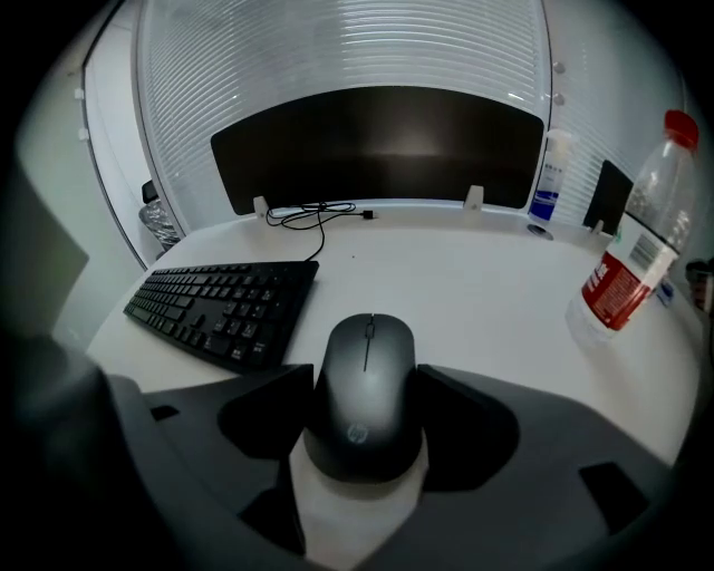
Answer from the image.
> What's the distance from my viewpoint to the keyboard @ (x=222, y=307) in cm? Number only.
14.6
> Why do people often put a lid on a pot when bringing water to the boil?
A lid keeps heat and steam in, so the water boils faster.
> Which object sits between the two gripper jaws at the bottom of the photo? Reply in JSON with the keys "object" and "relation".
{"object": "computer mouse", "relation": "between the gripper jaws"}
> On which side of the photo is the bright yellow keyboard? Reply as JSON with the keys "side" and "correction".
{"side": "left", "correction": "The keyboard is black, not bright yellow."}
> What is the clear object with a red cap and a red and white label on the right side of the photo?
A plastic bottle
